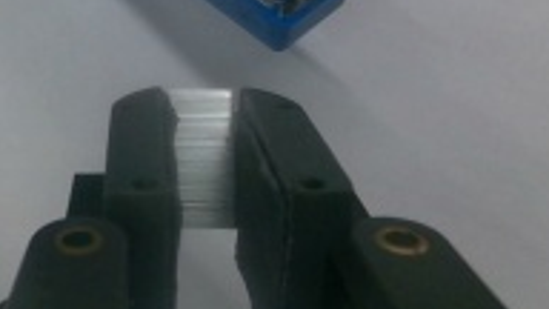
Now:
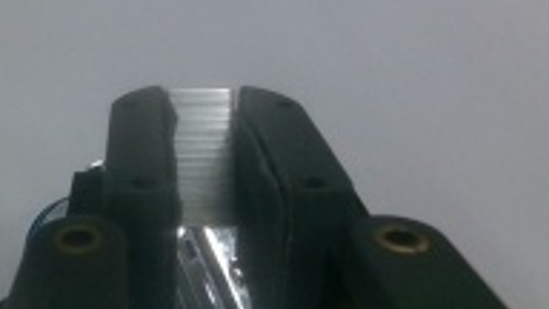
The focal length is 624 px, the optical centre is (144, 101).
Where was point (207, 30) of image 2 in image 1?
out of view
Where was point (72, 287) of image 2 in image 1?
on the gripper
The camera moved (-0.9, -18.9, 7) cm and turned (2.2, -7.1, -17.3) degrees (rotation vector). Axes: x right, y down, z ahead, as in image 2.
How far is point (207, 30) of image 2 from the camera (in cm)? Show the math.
In image 1: out of view, so can't triangulate
Estimated depth ≈ 21.1 cm
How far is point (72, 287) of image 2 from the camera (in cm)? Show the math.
In image 1: it moves with the camera, so can't triangulate
Estimated depth ≈ 6.2 cm
